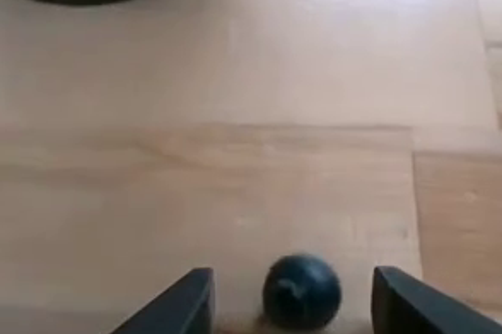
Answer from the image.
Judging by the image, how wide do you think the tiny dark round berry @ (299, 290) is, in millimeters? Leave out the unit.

15

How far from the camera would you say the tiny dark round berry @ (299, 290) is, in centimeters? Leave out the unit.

10.5

